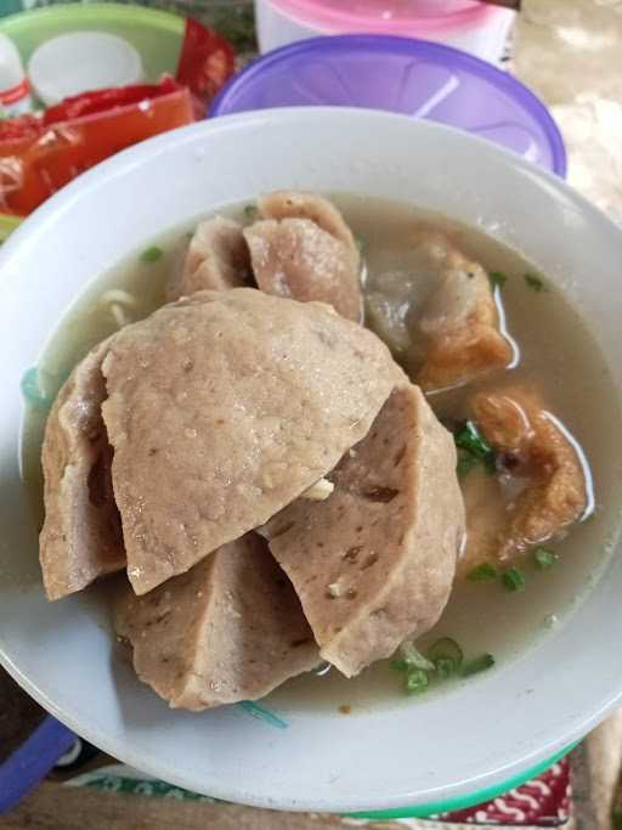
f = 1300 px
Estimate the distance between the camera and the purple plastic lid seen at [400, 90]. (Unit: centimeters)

59.5

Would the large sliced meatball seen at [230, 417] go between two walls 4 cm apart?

no

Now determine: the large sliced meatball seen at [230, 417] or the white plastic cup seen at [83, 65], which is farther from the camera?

white plastic cup

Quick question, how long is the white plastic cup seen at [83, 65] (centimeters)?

5.6

